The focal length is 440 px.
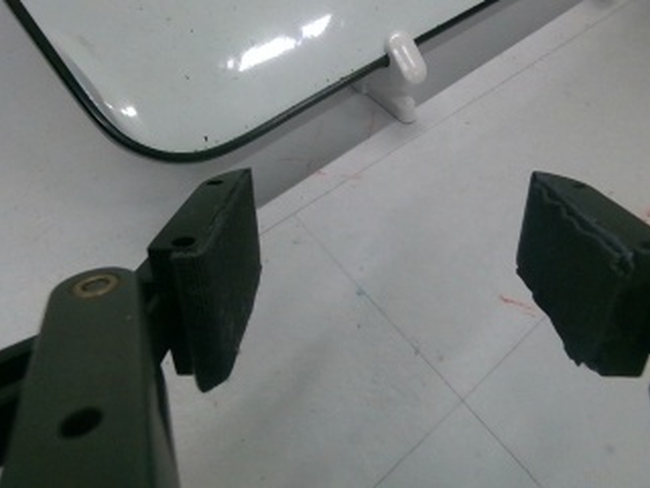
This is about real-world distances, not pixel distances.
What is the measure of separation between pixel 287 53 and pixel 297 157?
0.146 ft

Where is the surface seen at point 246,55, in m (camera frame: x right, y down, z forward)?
(-0.027, -0.066, 0.157)

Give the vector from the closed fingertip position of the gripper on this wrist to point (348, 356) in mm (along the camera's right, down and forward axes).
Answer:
(-6, 43, 42)

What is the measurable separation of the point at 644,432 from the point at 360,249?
0.373 feet

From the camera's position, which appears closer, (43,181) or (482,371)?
(482,371)

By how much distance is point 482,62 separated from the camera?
0.224 meters

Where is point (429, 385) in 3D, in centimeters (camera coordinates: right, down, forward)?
(3.5, 4.7, 14.3)

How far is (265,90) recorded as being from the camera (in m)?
0.160

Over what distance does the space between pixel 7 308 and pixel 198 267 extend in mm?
123

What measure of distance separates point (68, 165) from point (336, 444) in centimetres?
15.7

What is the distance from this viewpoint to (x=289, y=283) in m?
0.163

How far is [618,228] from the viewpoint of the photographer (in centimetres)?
7.8

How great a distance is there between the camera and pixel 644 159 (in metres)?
0.190

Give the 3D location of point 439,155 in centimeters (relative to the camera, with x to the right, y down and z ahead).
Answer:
(5.1, -3.9, 19.2)

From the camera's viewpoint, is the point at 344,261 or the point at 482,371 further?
the point at 344,261

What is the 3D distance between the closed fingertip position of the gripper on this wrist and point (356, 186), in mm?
80

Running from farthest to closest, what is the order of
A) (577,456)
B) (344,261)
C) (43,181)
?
(43,181) → (344,261) → (577,456)

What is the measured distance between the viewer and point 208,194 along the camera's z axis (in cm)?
9.8

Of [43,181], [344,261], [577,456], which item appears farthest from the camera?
[43,181]

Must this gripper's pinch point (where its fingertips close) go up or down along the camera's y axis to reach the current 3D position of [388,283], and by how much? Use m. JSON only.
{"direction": "down", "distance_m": 0.019}

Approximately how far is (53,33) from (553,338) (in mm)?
186

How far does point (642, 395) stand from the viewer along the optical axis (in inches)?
5.50

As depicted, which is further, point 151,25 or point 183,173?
point 183,173

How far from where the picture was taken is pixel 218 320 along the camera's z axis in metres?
0.082

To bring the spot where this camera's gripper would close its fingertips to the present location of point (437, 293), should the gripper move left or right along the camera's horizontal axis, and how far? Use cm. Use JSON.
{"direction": "right", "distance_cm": 2.7}

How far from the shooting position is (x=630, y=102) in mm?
209

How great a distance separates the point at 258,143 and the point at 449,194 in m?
0.086
